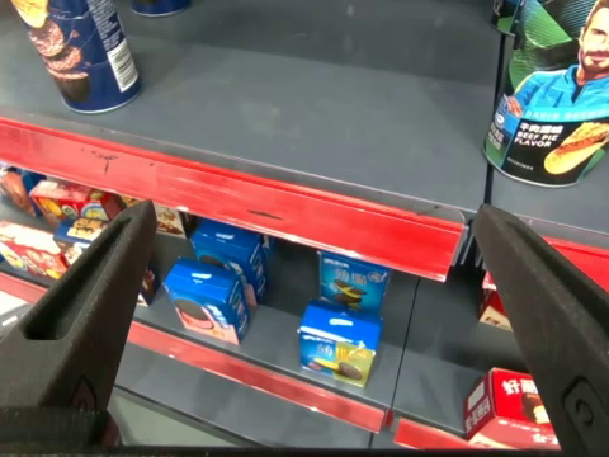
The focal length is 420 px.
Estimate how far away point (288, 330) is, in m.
0.609
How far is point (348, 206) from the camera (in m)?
0.269
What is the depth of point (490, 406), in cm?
45.7
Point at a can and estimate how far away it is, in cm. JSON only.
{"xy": [71, 26], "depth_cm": 27.9}
